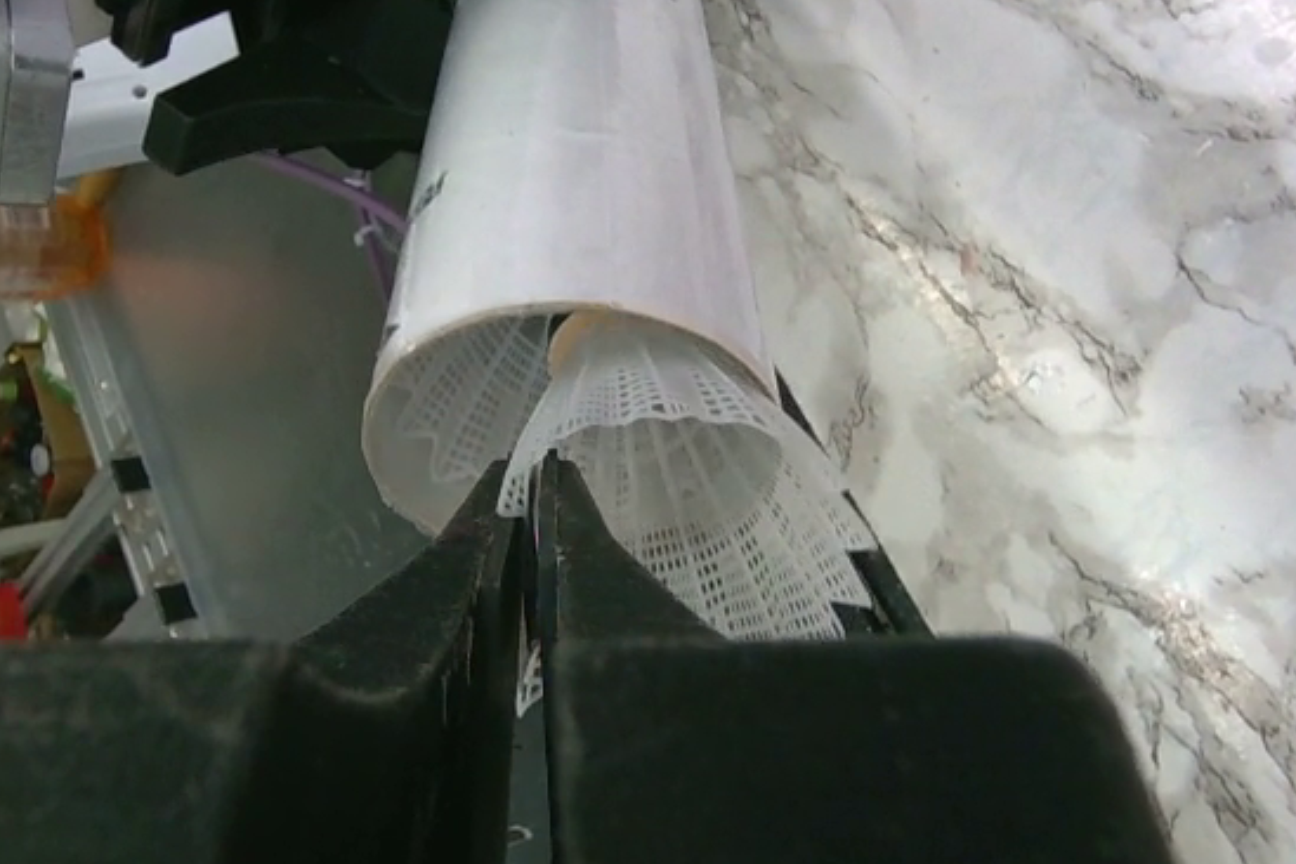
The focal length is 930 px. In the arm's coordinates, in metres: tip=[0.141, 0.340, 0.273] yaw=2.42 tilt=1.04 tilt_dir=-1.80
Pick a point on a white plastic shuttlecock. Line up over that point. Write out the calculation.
White plastic shuttlecock: at (685, 466)
Where the gripper would land: (599, 463)
Gap right in the image ≈ 0.015 m
Gap up in the image ≈ 0.000 m
Image right, in the arm's axes = (cos(yaw), sin(yaw)) = (cos(2.42), sin(2.42)) = (-0.751, 0.661)
Image up, in the arm's axes = (-sin(yaw), cos(yaw)) = (-0.661, -0.751)
Move = gap right * image right + gap up * image up = 0.015 * (-0.751, 0.661) + 0.000 * (-0.661, -0.751) = (-0.011, 0.010) m
New position = tip + move = (0.141, 0.340) + (-0.011, 0.010) = (0.130, 0.350) m
Distance to move = sqrt((-0.011)^2 + 0.010^2) = 0.015 m
Lined up before the move (within 0.02 m)? 0.015 < 0.02, so yes
